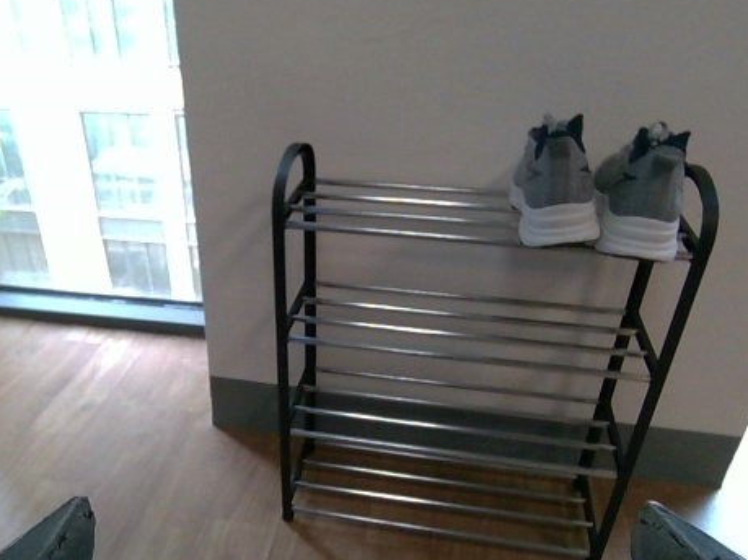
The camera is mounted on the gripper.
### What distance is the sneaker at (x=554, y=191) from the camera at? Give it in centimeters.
Roughly 64.0 centimeters.

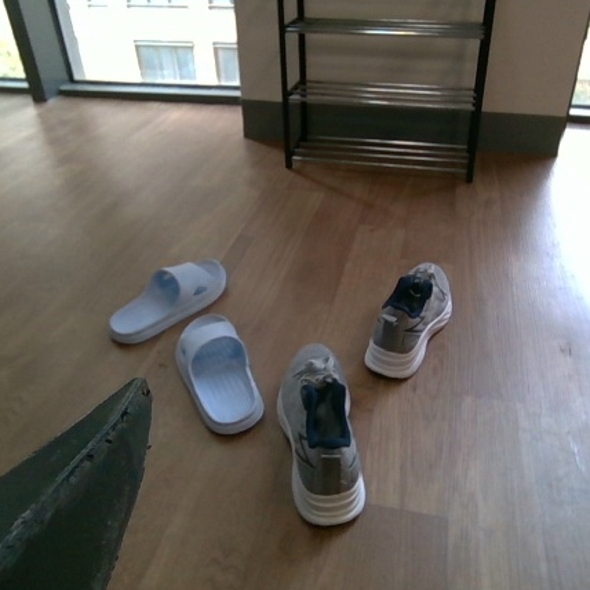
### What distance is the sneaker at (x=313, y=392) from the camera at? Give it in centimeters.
Roughly 62.6 centimeters.

